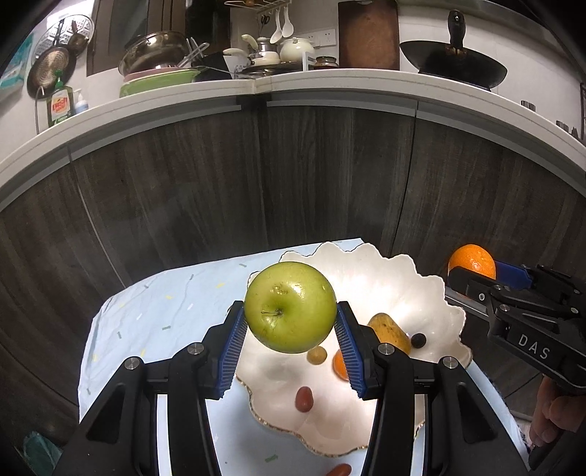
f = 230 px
greater camera distance (the green apple @ (290, 307), the light blue cloth @ (154, 311)): light blue cloth
the white plate @ (384, 278) depth from viewpoint (centimetres): 31.4
the spot at pixel (140, 100)-the spot at pixel (226, 409) closer to camera: spot at pixel (226, 409)
camera-to-spot at pixel (233, 353) distance (centimetres): 8.6
camera depth of the spot at pixel (275, 89) (centimetres): 40.5
